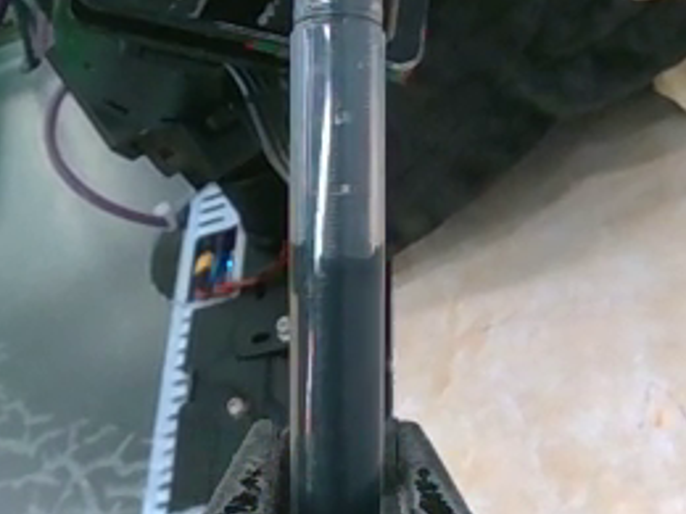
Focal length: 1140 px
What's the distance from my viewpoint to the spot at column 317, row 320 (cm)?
11.2 cm
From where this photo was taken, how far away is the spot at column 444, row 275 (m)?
0.604 m
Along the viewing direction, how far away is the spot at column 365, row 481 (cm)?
11.8 cm
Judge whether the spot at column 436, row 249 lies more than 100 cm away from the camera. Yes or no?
no
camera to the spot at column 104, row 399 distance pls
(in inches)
25.5 in
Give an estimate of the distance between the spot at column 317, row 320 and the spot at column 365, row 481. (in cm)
1.9 cm
